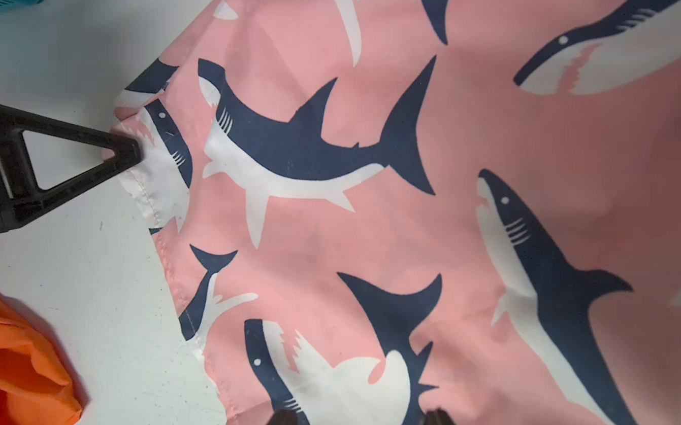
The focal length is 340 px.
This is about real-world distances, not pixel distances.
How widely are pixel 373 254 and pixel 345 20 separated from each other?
12.3cm

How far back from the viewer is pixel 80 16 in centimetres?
31.6

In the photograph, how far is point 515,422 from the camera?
0.154 metres

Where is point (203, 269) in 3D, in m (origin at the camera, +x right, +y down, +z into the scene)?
(-0.096, 0.038, 0.245)

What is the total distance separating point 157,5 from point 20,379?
0.328 meters

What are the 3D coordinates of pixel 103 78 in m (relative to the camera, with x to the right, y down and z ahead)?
(-0.196, -0.102, 0.300)

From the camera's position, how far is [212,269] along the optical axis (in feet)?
0.790

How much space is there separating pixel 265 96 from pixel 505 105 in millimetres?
140

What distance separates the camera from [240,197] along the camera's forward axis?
22.9 centimetres

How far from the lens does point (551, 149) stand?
0.493 feet

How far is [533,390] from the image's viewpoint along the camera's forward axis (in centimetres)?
15.1

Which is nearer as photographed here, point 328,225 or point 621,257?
point 621,257

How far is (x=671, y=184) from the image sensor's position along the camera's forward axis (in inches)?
5.16

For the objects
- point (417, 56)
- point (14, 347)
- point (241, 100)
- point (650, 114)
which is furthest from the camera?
point (14, 347)

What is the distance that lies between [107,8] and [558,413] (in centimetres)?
40.6

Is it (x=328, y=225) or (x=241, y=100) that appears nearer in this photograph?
(x=328, y=225)

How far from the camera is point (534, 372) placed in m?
0.150

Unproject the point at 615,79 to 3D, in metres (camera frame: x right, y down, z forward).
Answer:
(0.116, -0.052, 0.141)

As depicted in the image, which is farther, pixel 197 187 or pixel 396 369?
pixel 197 187

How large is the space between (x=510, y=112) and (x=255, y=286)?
173 millimetres

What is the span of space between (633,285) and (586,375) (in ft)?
0.136

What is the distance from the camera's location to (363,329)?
188 millimetres

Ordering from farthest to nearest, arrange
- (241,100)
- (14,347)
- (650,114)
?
(14,347), (241,100), (650,114)
